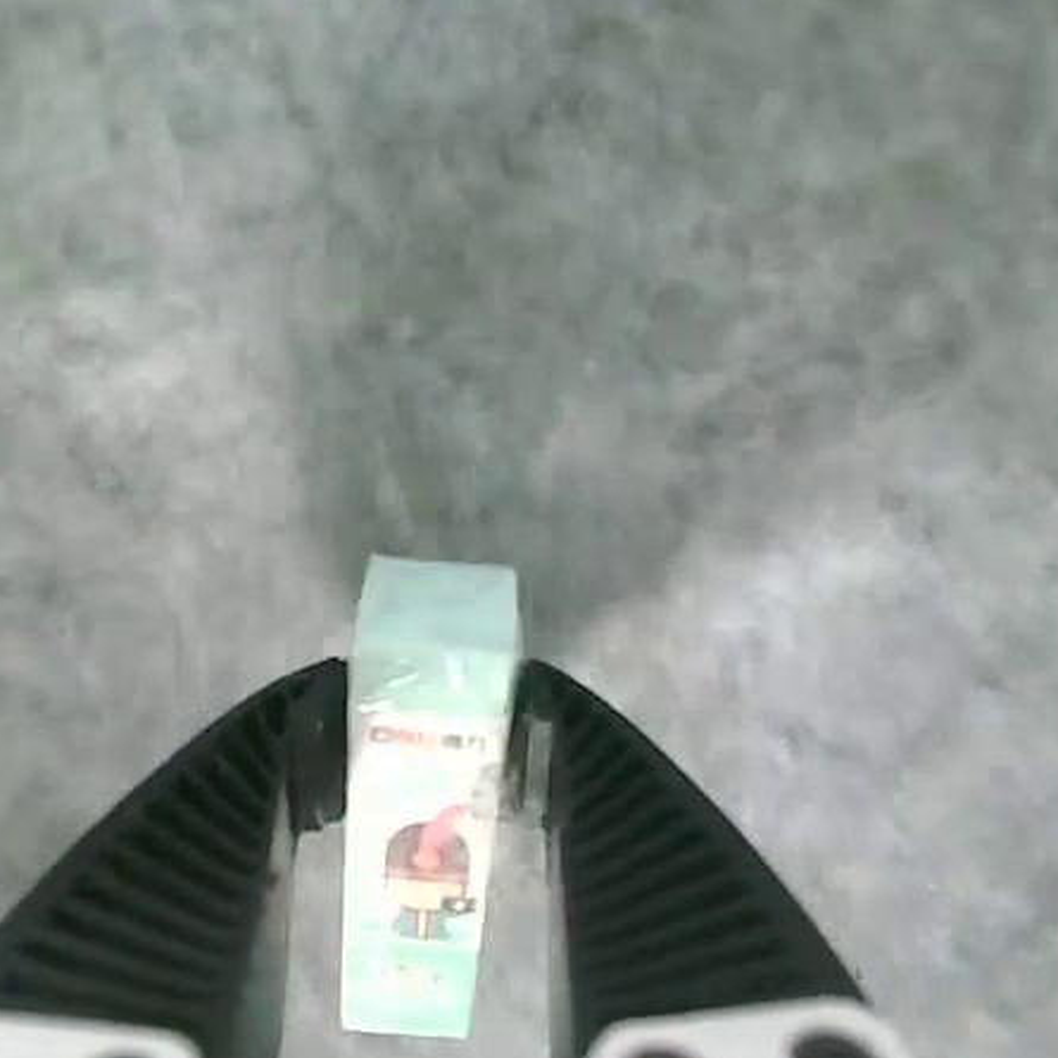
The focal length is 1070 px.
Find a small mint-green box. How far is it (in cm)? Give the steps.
Pixel: (419, 883)
Edge pixels: (348, 790), (494, 807)
Apparent size = sqrt((494 - 348)**2 + (807 - 790)**2) = 147 px
Actual size ~ 1.7 cm
Distance = focal length * actual size / apparent size = 1070 * 1.7 / 147 = 12.4 cm
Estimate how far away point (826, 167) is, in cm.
10.8
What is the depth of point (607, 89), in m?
0.104
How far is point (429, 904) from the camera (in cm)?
12.7
